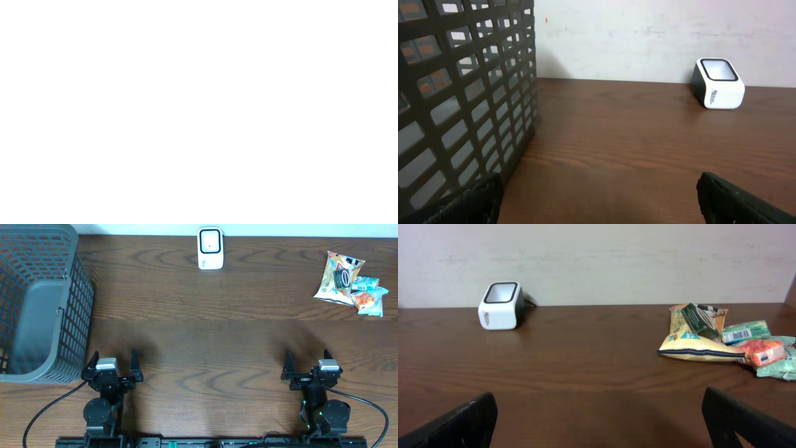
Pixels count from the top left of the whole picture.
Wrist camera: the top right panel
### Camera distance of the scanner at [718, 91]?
46.0 centimetres or so.

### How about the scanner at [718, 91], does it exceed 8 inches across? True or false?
false

